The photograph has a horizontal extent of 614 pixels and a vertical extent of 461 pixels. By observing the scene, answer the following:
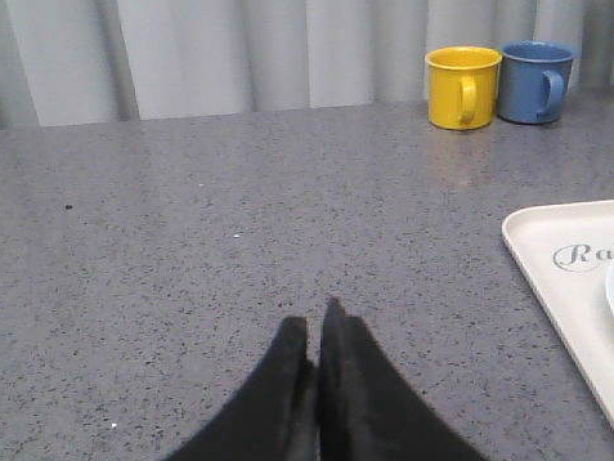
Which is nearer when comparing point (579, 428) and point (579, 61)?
point (579, 428)

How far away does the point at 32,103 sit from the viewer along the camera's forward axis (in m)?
0.730

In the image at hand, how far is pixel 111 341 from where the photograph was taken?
39.5cm

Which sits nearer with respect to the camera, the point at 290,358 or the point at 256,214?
the point at 290,358

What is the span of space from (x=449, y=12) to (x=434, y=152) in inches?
7.28

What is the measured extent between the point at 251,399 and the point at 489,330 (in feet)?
1.020

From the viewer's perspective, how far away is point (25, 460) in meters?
0.322

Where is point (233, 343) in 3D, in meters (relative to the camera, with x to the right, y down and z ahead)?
(-0.044, 0.068, 0.383)

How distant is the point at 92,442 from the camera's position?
1.077ft

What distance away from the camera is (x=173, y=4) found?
0.673 meters

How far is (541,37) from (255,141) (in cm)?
34.3

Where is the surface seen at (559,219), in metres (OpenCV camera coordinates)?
(0.189, -0.008, 0.468)

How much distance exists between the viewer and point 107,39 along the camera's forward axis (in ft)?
2.320

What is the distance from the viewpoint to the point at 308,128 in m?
0.683

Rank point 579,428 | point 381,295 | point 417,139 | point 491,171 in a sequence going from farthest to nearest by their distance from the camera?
1. point 417,139
2. point 491,171
3. point 381,295
4. point 579,428

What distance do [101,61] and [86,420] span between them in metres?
0.480

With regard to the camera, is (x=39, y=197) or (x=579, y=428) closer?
(x=579, y=428)

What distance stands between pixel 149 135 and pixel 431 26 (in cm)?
33.3

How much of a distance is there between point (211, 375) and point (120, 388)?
0.166ft

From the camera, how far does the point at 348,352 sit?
10.3 centimetres

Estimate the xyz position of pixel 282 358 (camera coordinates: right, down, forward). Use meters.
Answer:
(-0.004, 0.021, 0.103)

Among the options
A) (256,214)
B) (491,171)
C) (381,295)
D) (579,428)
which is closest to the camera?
(579,428)

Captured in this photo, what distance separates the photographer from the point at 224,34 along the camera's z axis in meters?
0.686
